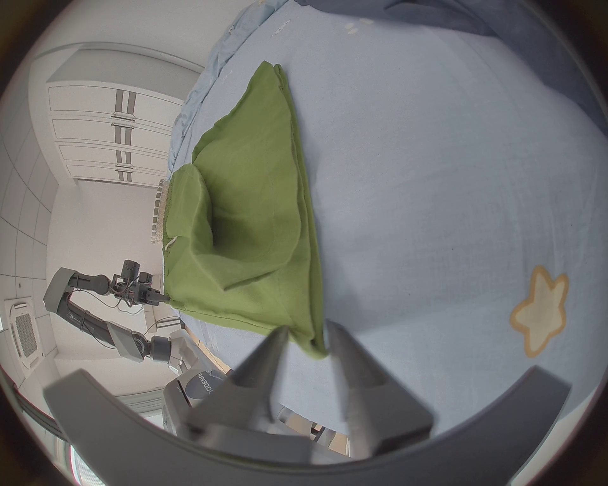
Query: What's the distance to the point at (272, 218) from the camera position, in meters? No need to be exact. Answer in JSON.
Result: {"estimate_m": 0.11}
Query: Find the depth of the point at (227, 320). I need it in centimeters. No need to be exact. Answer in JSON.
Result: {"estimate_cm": 15}
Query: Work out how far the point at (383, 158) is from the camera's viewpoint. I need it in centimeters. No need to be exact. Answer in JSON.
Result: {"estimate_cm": 7}
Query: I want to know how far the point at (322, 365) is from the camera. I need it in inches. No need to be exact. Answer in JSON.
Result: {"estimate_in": 4}
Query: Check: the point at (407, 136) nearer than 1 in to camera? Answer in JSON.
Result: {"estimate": false}
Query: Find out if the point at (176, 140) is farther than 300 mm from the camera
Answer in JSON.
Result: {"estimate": true}
